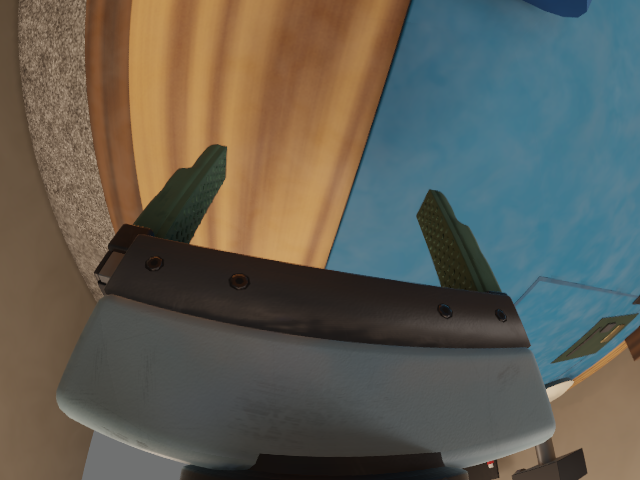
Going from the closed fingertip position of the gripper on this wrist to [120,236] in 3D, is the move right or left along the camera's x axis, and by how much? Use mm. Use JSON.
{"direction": "left", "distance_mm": 65}

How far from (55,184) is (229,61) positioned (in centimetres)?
159.0

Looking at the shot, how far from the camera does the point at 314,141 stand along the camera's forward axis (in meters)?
0.210

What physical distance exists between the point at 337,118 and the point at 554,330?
55.4cm

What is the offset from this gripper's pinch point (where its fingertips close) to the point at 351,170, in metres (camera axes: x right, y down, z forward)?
(0.021, -0.025, 0.076)

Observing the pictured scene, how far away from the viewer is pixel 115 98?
0.263 meters

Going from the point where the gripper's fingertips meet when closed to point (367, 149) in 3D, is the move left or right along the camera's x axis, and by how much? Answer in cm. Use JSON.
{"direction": "right", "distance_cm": 3.1}

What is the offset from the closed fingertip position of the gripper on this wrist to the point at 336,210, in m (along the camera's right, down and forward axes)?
(0.010, 0.005, 0.103)

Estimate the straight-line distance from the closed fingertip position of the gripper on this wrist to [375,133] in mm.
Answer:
75

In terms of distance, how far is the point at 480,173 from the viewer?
211mm

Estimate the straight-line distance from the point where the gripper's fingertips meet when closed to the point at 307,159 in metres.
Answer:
0.079

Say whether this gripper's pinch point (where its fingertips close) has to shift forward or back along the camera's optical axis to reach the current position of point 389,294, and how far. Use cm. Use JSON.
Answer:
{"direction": "back", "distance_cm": 8.3}

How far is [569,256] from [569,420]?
1409 mm

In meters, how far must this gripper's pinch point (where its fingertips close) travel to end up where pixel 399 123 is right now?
0.085

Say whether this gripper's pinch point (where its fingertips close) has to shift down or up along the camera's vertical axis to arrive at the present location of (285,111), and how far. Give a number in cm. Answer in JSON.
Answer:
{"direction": "up", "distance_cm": 6.3}

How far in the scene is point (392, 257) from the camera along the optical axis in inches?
10.94

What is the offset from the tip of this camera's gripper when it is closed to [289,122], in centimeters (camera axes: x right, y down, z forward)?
(-2.7, -5.6, 5.1)

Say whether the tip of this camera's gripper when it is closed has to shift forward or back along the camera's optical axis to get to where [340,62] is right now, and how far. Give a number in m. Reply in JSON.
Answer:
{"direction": "forward", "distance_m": 0.020}

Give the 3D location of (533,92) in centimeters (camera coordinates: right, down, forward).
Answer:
(16.7, -11.6, 15.9)

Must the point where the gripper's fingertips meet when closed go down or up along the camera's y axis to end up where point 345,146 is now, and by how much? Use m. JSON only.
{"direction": "up", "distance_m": 0.041}
